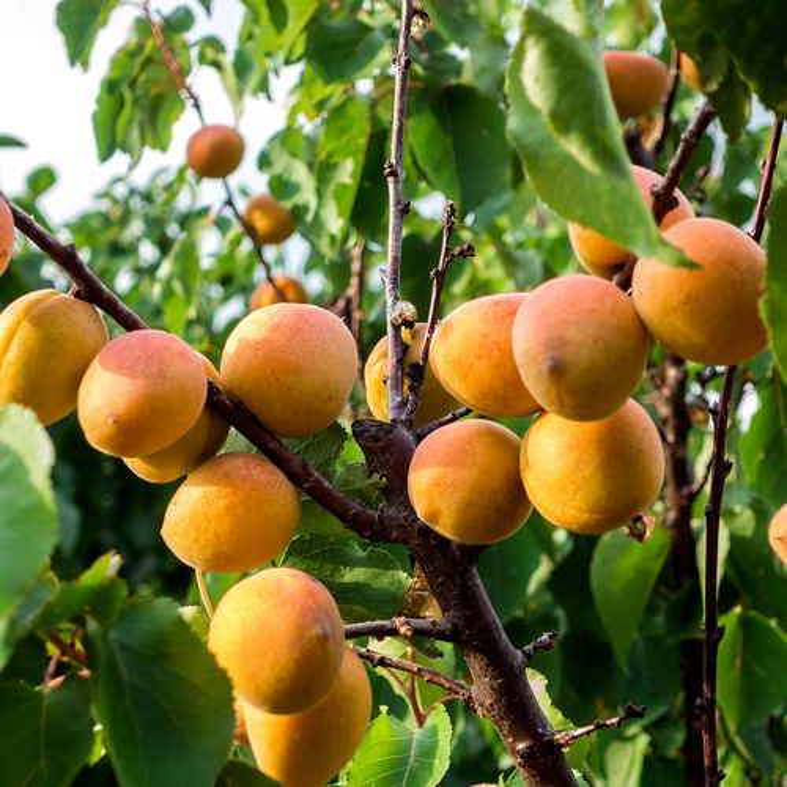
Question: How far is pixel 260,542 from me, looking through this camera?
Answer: around 58.9 centimetres

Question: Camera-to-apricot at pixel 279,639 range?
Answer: around 53.1 centimetres

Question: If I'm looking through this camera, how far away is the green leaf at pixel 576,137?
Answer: around 47.9 centimetres

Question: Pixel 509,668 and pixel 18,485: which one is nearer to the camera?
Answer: pixel 18,485

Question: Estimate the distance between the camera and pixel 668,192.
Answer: around 52.3 centimetres

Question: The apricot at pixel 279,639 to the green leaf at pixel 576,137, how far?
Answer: around 18.5 centimetres

